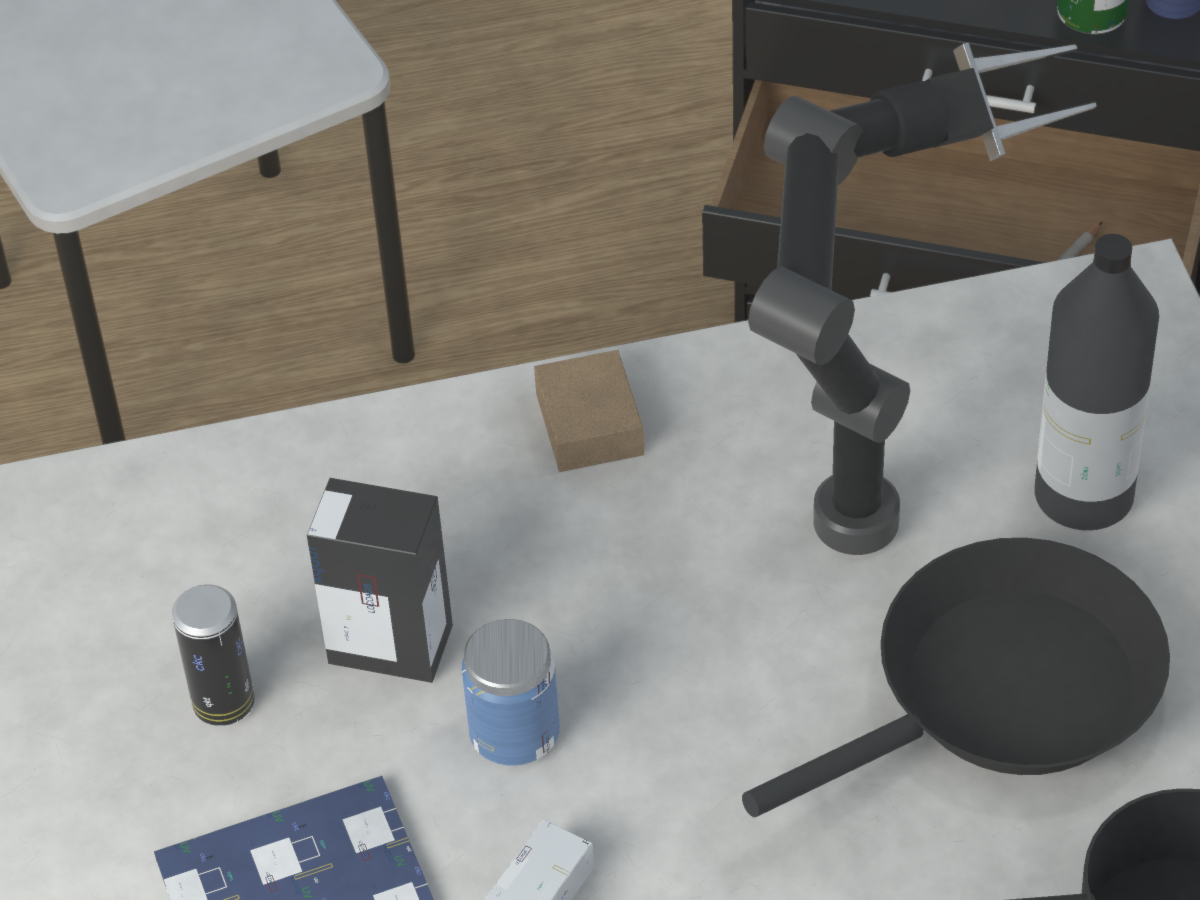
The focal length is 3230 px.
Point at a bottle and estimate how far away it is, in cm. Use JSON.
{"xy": [1096, 391], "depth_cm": 269.3}
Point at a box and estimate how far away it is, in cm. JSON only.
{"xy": [381, 579], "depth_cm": 265.4}
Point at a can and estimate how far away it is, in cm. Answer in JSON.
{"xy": [213, 654], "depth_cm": 264.9}
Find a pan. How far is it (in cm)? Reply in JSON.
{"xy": [1007, 664], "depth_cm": 273.5}
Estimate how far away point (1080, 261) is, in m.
3.042
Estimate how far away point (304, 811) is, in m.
2.656
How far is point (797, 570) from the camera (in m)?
2.815
